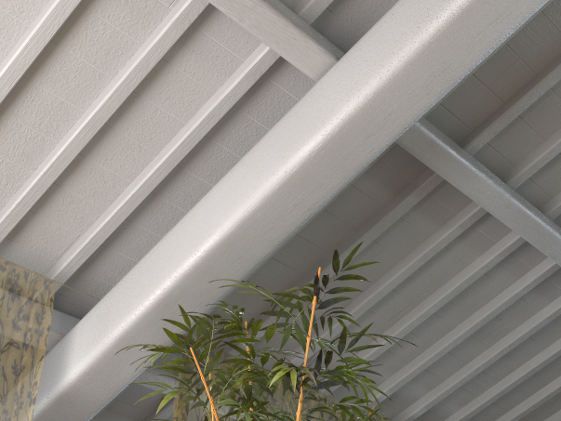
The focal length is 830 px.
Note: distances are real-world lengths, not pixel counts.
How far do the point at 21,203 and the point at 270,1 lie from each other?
59.1 inches

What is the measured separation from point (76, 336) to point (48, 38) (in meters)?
1.53

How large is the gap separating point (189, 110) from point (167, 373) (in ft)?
5.41

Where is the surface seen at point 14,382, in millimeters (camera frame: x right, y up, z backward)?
(-3141, -2032, -9484)

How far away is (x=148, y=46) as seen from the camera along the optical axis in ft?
11.4

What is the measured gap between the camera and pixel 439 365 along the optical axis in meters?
5.75

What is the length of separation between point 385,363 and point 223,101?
101 inches

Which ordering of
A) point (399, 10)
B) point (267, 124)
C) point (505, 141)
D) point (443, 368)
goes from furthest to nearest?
point (443, 368)
point (505, 141)
point (267, 124)
point (399, 10)

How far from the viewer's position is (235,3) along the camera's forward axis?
322cm

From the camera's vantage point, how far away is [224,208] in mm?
3623

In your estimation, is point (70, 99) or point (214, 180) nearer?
point (70, 99)

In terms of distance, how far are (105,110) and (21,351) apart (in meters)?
6.10

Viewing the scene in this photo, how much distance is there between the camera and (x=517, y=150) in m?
4.55

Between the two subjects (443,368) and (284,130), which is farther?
(443,368)

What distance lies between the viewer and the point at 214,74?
146 inches

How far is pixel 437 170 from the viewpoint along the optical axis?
162 inches

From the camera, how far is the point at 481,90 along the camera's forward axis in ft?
13.8

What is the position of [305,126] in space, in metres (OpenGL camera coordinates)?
(0.10, 0.35, -3.46)

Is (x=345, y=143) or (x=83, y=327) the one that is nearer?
(x=345, y=143)

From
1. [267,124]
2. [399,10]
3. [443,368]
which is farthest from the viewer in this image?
[443,368]

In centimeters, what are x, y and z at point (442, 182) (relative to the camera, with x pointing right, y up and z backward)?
(87, 15, -456)

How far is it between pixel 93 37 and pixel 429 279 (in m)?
2.63

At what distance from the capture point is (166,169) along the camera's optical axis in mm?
3908
